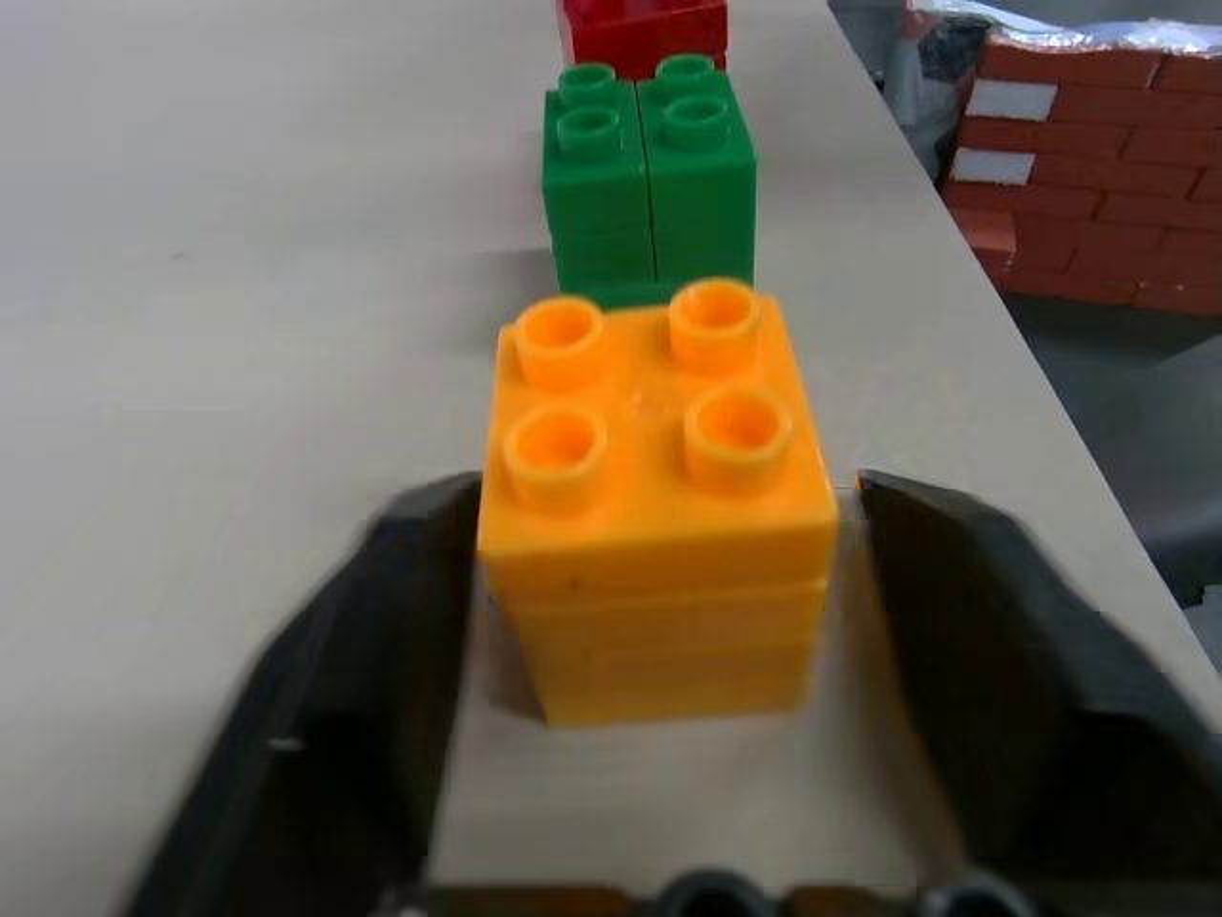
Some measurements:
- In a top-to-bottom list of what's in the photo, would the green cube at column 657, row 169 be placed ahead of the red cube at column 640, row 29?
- No.
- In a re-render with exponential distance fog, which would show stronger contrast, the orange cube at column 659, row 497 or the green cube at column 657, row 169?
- The orange cube.
